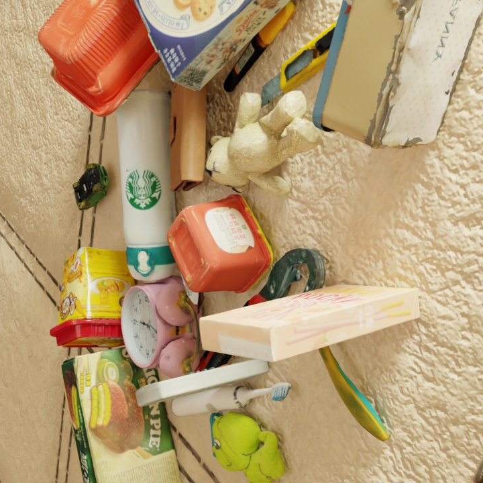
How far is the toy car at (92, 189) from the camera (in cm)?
90.6
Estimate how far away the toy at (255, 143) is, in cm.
57.1
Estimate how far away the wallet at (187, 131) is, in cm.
66.3
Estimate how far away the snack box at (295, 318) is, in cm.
47.2
